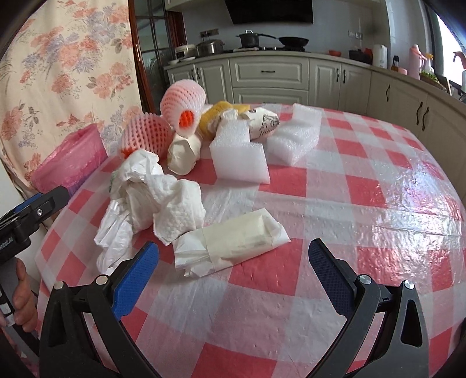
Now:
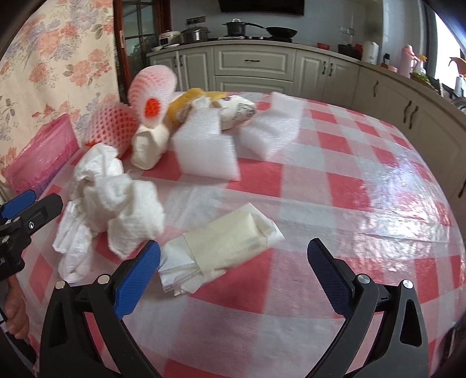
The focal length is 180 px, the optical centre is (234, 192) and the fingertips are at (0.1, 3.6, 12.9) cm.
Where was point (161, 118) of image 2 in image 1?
[195, 129]
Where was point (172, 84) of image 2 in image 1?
[203, 98]
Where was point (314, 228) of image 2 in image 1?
[337, 223]
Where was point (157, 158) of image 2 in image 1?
[193, 165]
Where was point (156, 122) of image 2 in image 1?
[190, 132]
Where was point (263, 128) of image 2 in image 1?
[287, 136]
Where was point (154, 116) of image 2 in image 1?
[187, 126]
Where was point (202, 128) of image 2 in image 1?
[235, 138]
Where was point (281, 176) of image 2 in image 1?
[306, 179]
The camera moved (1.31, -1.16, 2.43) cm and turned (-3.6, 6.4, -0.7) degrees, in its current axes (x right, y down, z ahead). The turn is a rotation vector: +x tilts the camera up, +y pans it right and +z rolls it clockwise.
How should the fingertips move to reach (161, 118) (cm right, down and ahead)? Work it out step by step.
In image 1: (195, 129)
Lens distortion: too large to triangulate
Depth ≈ 21.4 cm
Right of the camera ≈ -9.8 cm
Down from the camera ≈ -9.9 cm
Offset = (right, down, depth) − fingertips = (-9.8, -9.9, 21.4) − (0.1, 3.6, 12.9) = (-9.9, -13.5, 8.5) cm
Would closing now pinch that exact spot? no
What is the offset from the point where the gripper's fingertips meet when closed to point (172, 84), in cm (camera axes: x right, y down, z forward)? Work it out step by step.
In image 1: (203, 98)
Lens distortion: too large to triangulate
Depth ≈ 21.1 cm
Right of the camera ≈ -8.7 cm
Down from the camera ≈ -15.2 cm
Offset = (right, down, depth) − fingertips = (-8.7, -15.2, 21.1) − (0.1, 3.6, 12.9) = (-8.8, -18.8, 8.2) cm
Would closing now pinch that exact spot? no
